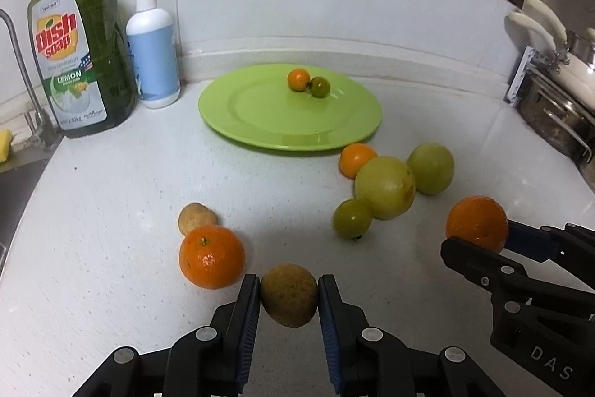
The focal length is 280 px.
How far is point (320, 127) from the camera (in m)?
0.299
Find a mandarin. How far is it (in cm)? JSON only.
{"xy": [212, 256], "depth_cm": 15.6}
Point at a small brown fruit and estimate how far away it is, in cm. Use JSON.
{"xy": [288, 296], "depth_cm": 10.8}
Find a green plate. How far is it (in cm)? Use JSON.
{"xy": [245, 118], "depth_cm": 30.0}
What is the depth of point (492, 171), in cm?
29.0
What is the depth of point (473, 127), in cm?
36.2
